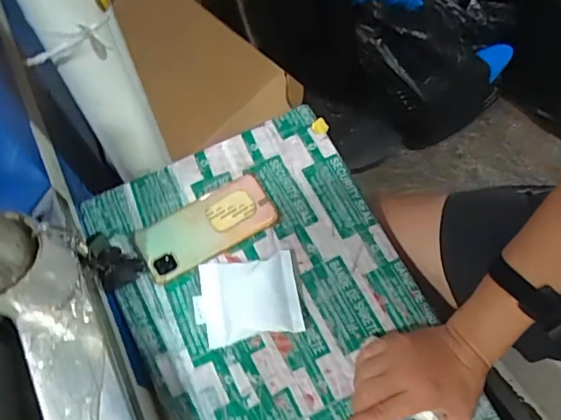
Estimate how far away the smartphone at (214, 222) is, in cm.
61.7
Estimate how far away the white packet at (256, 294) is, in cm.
58.6
